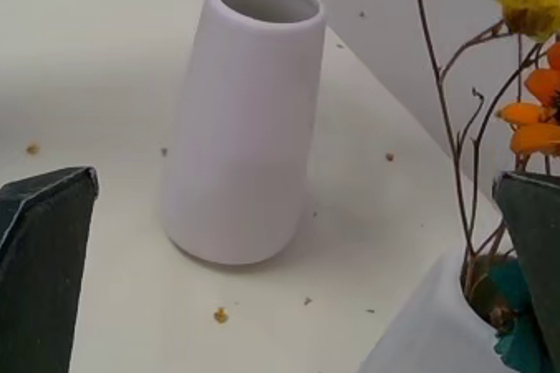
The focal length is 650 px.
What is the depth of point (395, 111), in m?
0.50
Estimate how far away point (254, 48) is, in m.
0.28
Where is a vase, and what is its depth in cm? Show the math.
Location: (232, 188)
Endpoints: (179, 112), (313, 128)
Span in the image = sqrt((313 - 179)^2 + (128 - 112)^2) = 135 px
Real span: about 6.6 cm
Depth = focal length * real span / span in the image = 650 * 6.6 / 135 = 31.8 cm
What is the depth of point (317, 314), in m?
0.34
